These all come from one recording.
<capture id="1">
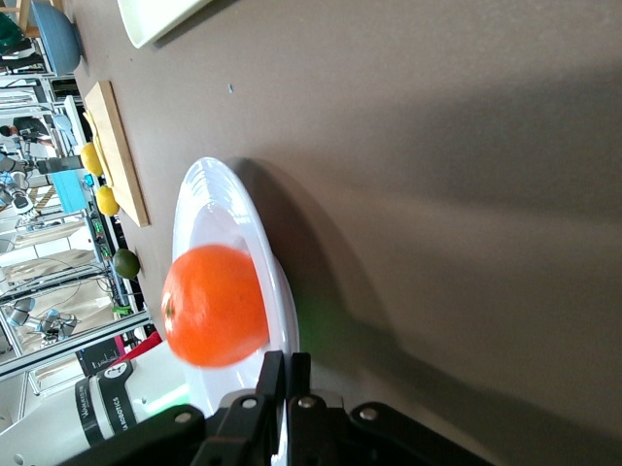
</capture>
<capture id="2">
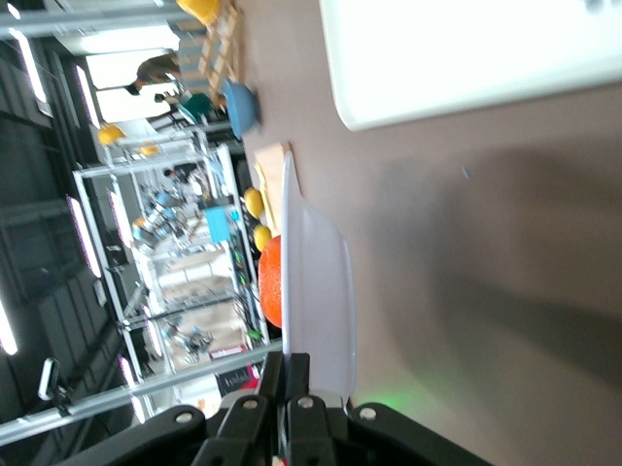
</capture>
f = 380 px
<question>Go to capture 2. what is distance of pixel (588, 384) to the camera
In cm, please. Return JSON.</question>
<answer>{"result_cm": 20.1}</answer>
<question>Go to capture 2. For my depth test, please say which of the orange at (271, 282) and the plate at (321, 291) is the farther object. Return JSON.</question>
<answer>{"result": "orange"}</answer>
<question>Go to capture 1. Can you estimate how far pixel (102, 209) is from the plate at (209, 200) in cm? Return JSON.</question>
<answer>{"result_cm": 93.0}</answer>
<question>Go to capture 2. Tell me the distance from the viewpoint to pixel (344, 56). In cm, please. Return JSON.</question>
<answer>{"result_cm": 37.6}</answer>
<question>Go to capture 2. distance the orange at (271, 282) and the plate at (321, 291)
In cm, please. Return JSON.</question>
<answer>{"result_cm": 6.3}</answer>
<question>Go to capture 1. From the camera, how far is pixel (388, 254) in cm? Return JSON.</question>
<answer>{"result_cm": 15.0}</answer>
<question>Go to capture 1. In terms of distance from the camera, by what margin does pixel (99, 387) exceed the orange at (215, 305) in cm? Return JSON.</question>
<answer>{"result_cm": 43.7}</answer>
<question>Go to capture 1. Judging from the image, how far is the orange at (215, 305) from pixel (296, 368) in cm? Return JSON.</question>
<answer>{"result_cm": 6.3}</answer>
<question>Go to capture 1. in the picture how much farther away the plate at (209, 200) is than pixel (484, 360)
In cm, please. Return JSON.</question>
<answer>{"result_cm": 9.3}</answer>
